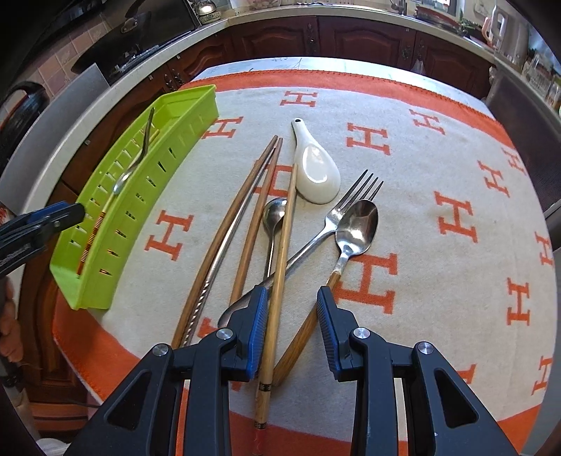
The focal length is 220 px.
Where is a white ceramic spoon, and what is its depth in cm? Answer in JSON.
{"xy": [318, 175], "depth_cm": 16.9}
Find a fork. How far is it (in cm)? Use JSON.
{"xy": [335, 218], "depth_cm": 16.5}
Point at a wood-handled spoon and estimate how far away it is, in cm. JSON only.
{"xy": [355, 224], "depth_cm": 15.5}
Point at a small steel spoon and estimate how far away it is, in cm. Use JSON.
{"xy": [274, 214], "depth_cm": 16.7}
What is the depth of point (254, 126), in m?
0.228
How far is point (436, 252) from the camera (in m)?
0.144
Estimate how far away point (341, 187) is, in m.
0.178
